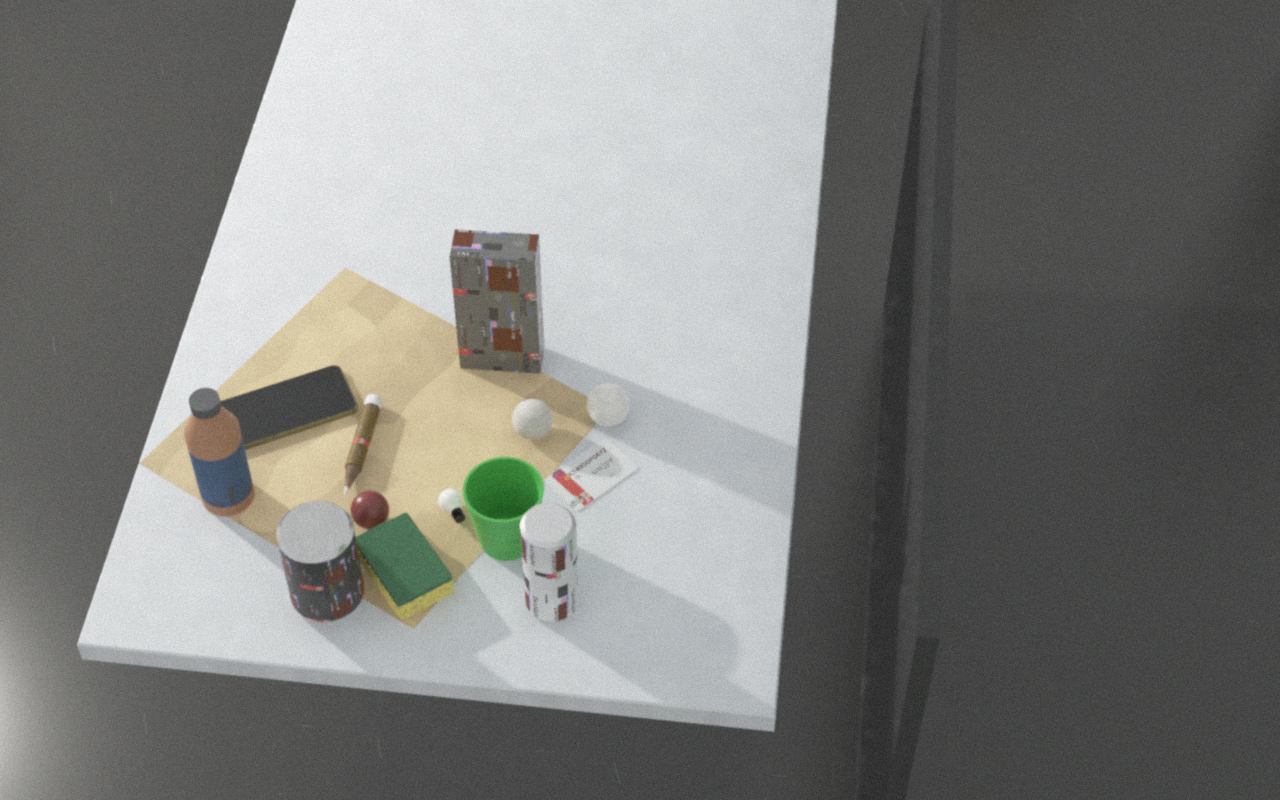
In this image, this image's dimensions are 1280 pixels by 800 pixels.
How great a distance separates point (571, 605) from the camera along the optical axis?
2032mm

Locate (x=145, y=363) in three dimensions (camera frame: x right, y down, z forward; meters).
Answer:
(-0.740, -0.055, 3.091)

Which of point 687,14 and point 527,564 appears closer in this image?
point 527,564

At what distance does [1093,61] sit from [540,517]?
192.1 cm

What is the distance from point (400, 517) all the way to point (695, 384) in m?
0.364

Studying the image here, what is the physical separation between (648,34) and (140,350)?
39.11 inches

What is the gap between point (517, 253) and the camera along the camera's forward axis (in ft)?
6.931

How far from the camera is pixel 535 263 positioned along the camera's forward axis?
211.2 cm

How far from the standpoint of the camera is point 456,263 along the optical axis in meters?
2.118

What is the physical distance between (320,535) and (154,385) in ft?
3.862

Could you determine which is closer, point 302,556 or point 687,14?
point 302,556

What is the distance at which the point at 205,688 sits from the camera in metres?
2.736

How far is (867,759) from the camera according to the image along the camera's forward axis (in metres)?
2.425

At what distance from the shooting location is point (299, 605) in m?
2.027

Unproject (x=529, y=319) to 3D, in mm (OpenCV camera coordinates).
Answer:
(-116, -85, 2176)

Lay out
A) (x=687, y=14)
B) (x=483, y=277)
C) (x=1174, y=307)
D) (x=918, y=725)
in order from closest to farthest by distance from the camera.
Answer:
(x=918, y=725) → (x=483, y=277) → (x=687, y=14) → (x=1174, y=307)

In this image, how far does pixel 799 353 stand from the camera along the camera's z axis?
2266 mm
